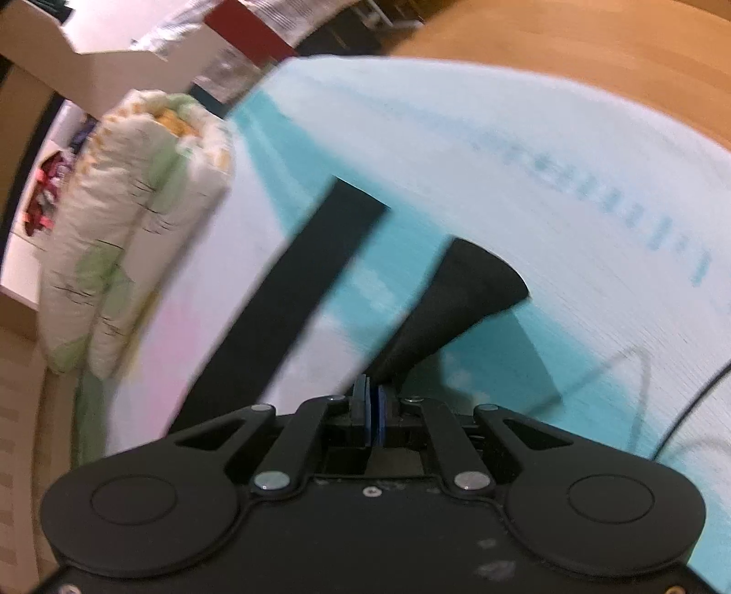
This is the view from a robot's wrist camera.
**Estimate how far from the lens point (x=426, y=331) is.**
Close to 16.0 cm.

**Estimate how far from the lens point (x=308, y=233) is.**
Close to 34.2 cm.

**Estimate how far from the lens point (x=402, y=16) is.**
Close to 124.3 cm.

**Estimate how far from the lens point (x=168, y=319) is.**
Close to 52.6 cm.

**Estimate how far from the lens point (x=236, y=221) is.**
Close to 48.3 cm.

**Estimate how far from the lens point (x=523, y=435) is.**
Close to 7.7 cm.

